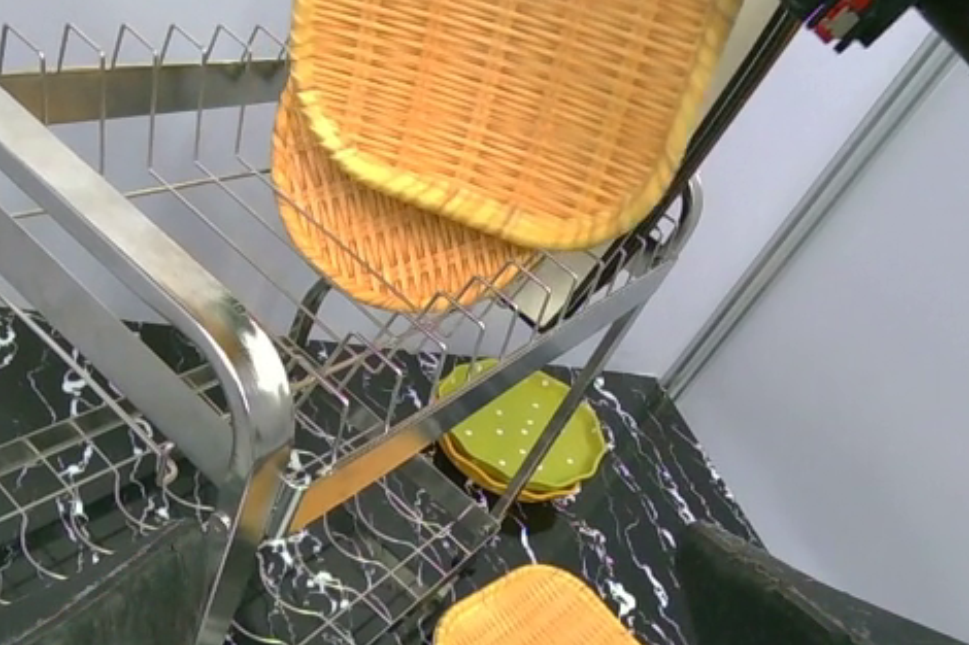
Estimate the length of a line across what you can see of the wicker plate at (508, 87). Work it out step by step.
Real span: about 20.6 cm
Opposite edges: (299, 95), (702, 95)
Span in the image = 702 - 299 = 403 px
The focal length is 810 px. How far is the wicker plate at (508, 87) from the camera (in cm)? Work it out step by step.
Distance from the camera = focal length * real span / span in the image = 810 * 20.6 / 403 = 41.4 cm
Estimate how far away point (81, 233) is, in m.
0.239
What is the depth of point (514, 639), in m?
0.697
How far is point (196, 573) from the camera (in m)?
0.141
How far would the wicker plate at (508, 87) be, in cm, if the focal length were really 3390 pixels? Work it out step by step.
Distance from the camera = focal length * real span / span in the image = 3390 * 20.6 / 403 = 173.3 cm
